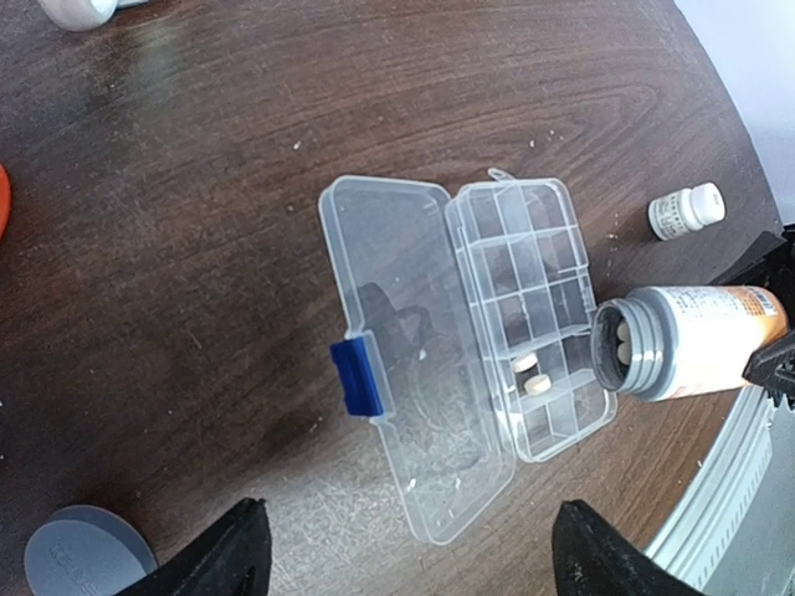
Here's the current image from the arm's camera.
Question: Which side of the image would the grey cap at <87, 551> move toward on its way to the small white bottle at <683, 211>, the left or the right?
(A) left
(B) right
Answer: B

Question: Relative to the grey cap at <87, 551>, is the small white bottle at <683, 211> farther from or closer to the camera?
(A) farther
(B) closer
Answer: A

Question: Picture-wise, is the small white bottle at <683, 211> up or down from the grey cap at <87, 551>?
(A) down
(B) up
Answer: B

